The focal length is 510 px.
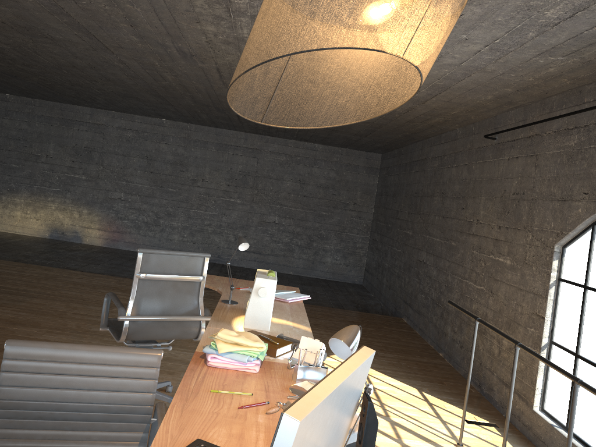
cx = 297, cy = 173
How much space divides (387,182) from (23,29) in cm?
639

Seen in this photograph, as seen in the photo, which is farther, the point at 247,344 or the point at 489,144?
the point at 489,144

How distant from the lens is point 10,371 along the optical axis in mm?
1596

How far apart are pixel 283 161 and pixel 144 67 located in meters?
4.99

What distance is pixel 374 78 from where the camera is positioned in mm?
1227

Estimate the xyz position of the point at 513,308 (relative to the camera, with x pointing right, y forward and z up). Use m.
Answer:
(1.72, 4.12, -1.08)

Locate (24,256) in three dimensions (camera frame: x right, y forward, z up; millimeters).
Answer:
(-4093, 7678, -1246)

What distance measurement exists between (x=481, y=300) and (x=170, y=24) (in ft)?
11.7

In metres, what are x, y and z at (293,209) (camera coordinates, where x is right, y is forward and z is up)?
(-0.09, 10.05, -0.71)

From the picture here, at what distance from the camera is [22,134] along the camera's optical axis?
9828 millimetres

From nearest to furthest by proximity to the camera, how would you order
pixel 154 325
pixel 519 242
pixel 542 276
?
1. pixel 154 325
2. pixel 542 276
3. pixel 519 242

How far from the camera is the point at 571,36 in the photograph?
109 inches

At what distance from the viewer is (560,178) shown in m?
3.72

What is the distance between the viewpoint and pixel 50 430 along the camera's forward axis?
166 cm

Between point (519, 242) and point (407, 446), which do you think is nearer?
point (407, 446)

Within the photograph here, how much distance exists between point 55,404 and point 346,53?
4.62ft

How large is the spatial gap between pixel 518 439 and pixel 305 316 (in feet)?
6.13

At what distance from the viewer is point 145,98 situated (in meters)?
7.50

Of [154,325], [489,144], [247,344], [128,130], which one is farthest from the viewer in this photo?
[128,130]

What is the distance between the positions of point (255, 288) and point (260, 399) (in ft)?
2.95

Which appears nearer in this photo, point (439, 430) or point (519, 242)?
point (439, 430)

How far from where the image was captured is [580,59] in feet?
10.1

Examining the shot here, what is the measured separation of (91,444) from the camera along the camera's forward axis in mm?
1681
